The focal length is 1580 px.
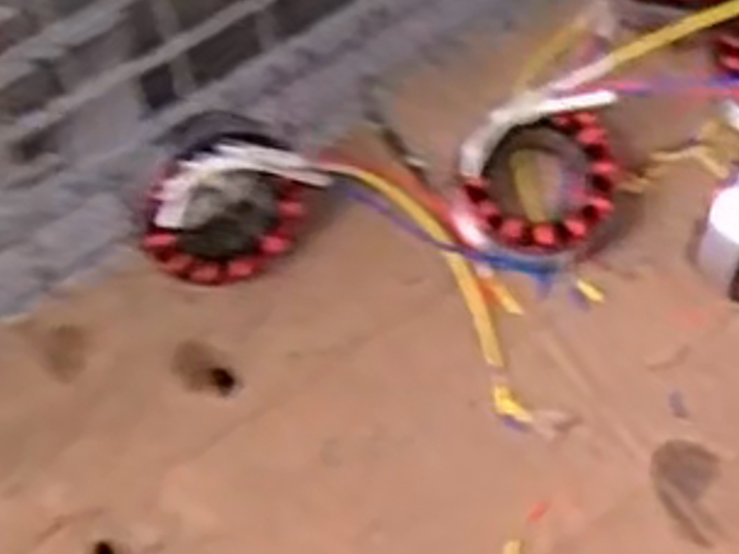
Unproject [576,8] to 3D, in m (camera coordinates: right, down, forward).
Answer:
(0.116, -0.150, 0.883)

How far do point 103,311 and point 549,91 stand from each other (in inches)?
10.19

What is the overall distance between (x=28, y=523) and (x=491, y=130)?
12.13 inches

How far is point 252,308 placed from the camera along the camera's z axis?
825mm

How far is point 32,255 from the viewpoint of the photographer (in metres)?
0.823

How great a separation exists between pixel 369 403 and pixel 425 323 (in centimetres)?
5.2

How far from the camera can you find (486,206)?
2.690ft

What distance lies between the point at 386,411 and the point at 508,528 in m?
0.088

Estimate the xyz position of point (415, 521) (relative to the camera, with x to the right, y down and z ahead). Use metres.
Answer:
(0.023, 0.120, 0.784)

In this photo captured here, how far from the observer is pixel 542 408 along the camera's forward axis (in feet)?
2.643

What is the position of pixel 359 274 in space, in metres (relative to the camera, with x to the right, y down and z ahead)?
(-0.005, -0.001, 0.829)

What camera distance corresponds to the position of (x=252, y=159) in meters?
0.769

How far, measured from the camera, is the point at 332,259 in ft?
2.720

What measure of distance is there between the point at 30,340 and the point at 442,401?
215 millimetres

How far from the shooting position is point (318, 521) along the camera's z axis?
2.577 ft

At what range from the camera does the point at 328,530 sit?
30.77 inches

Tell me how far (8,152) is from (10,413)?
0.431 ft

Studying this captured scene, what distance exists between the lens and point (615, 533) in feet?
2.539
